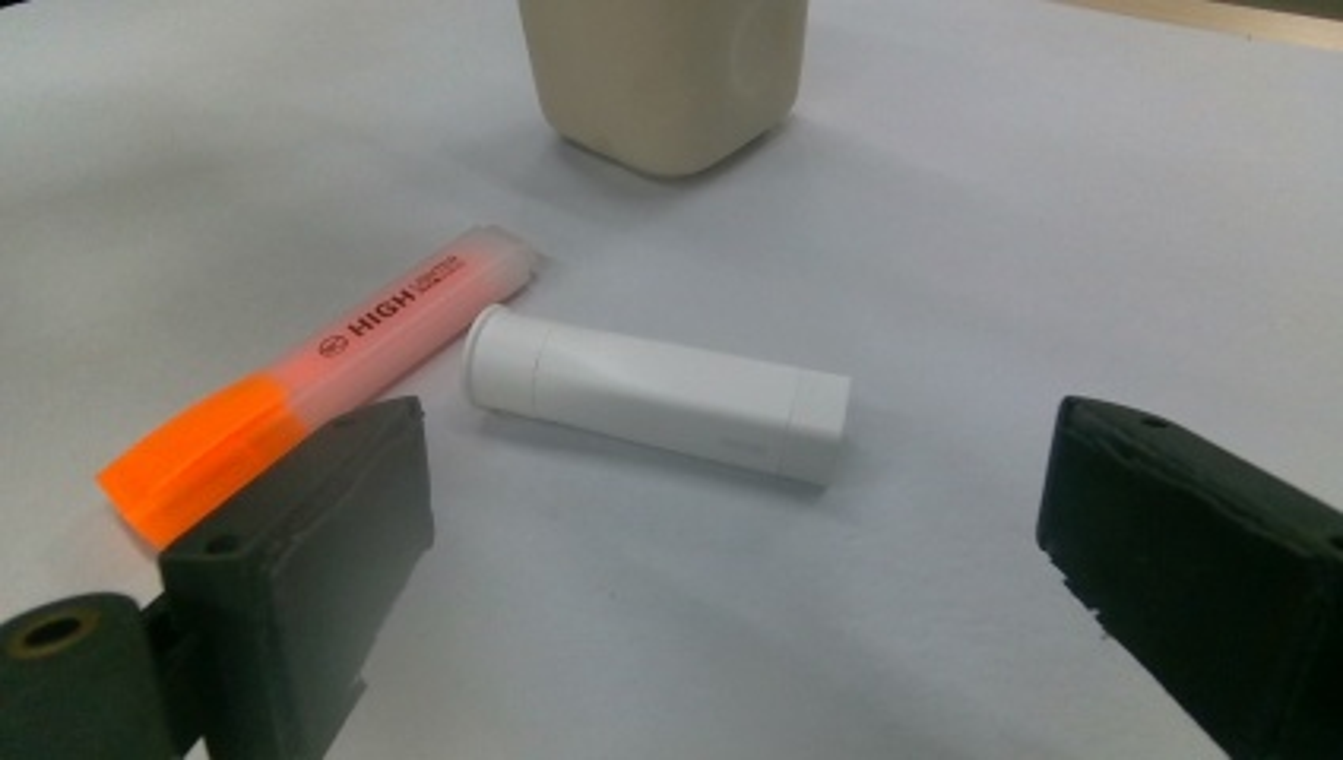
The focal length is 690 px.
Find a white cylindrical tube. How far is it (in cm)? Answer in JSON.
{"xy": [660, 391], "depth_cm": 15.2}
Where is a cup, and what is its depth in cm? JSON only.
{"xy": [666, 74], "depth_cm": 21.0}
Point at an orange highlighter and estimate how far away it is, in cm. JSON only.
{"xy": [340, 365], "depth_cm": 17.2}
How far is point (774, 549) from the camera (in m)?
0.147
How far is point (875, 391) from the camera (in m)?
0.175
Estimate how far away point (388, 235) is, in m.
0.233
